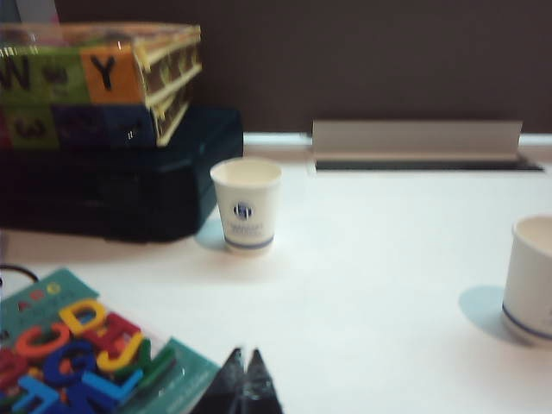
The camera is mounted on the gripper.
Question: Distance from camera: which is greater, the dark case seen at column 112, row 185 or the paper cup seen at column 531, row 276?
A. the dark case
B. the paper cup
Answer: A. the dark case

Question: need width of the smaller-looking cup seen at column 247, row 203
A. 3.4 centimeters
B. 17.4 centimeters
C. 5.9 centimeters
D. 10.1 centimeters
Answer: C. 5.9 centimeters

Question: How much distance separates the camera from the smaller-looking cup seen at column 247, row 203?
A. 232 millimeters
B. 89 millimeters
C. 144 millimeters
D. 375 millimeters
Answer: D. 375 millimeters

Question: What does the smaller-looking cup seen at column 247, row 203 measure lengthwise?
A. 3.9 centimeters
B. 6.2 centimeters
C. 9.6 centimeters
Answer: C. 9.6 centimeters

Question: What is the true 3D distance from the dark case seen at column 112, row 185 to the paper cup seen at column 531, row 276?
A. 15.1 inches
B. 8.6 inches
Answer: A. 15.1 inches

